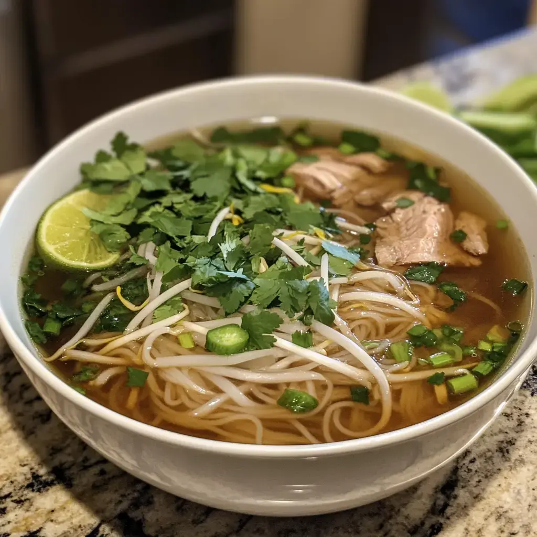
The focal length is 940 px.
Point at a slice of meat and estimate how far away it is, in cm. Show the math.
Pixel: (345, 177)
Edges: (287, 171), (404, 184)
Apparent size = √((404 − 287)² + (184 − 171)²) = 118 px
Actual size ≈ 5.5 cm
Depth = focal length × actual size / apparent size = 940 × 5.5 / 118 = 43.8 cm
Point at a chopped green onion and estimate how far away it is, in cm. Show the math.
Pixel: (297, 401)
Edges: (278, 398), (317, 404)
Apparent size = √((317 − 278)² + (404 − 398)²) = 39 px
Actual size ≈ 1.4 cm
Depth = focal length × actual size / apparent size = 940 × 1.4 / 39 = 33.7 cm
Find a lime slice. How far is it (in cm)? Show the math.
Pixel: (73, 234)
Edges: (63, 197), (84, 269)
Apparent size = √((84 − 63)² + (269 − 197)²) = 75 px
Actual size ≈ 3.1 cm
Depth = focal length × actual size / apparent size = 940 × 3.1 / 75 = 38.9 cm
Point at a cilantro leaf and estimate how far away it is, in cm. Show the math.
Pixel: (320, 302)
Edges: (313, 280), (329, 325)
Apparent size = √((329 − 313)² + (325 − 280)²) = 48 px
Actual size ≈ 1.8 cm
Depth = focal length × actual size / apparent size = 940 × 1.8 / 48 = 35.2 cm
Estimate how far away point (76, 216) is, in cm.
40.2
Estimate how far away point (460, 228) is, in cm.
41.0
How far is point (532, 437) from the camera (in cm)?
34.8
